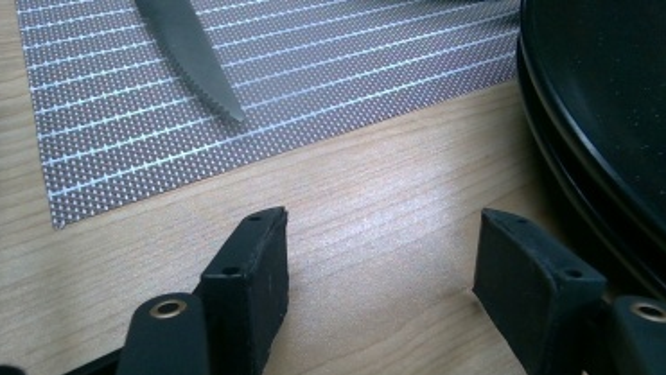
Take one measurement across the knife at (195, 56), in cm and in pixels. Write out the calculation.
Physical size ≈ 1.7 cm
Edges: (173, 69), (211, 49)
Size in the image = sqrt((211 - 173)^2 + (69 - 49)^2) = 43 px
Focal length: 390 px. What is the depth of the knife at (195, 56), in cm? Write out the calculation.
Distance from the camera = focal length * physical size / size in the image = 390 * 1.7 / 43 = 15.4 cm
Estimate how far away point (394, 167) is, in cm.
13.3
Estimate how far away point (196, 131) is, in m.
0.13
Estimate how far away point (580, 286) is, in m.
0.07
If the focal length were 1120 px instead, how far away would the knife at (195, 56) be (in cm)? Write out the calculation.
Distance from the camera = focal length * physical size / size in the image = 1120 * 1.7 / 43 = 44.3 cm
